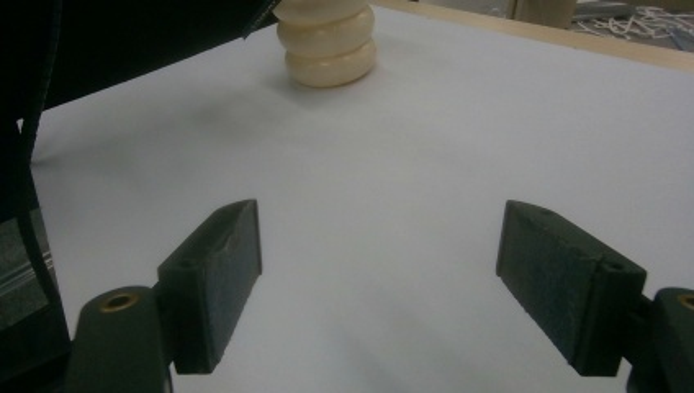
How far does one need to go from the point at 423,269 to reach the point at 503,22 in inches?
17.93

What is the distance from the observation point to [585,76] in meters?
0.338

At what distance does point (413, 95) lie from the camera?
0.350 meters

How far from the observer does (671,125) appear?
0.892 feet

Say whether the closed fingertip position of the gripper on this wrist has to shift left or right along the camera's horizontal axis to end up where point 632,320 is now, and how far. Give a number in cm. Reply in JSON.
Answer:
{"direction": "right", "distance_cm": 4.4}

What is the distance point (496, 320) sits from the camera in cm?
18.3

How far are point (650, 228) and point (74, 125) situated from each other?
1.722 feet

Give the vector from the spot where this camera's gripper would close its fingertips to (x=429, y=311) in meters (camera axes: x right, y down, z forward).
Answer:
(0.036, 0.056, 0.078)

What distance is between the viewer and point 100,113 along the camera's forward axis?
40.3 centimetres

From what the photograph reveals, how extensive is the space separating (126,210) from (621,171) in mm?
367

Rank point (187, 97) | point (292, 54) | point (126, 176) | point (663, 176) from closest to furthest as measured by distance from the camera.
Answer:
point (663, 176), point (126, 176), point (292, 54), point (187, 97)

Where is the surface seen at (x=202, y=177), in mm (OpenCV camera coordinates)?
(-121, -16, 298)

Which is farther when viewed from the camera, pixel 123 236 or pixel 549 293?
pixel 123 236

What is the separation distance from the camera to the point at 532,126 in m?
0.292

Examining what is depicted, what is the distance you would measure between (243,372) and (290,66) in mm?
308

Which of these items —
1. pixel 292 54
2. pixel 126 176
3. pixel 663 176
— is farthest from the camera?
pixel 292 54

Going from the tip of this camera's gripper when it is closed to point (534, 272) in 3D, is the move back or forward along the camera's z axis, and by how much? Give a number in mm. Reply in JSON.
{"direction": "back", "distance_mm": 28}

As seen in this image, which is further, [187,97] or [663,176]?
[187,97]

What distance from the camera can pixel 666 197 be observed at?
8.82 inches

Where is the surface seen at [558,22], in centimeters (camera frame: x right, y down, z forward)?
(110.7, -90.7, 183.9)

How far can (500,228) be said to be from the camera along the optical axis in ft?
0.736

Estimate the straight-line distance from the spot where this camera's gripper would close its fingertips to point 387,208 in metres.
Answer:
0.137

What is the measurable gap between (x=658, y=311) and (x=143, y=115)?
44.3 cm

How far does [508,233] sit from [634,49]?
449 millimetres

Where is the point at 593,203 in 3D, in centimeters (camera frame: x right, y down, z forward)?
(15.9, 0.5, 22.8)

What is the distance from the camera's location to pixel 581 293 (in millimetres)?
69

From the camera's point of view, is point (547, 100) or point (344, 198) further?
point (547, 100)
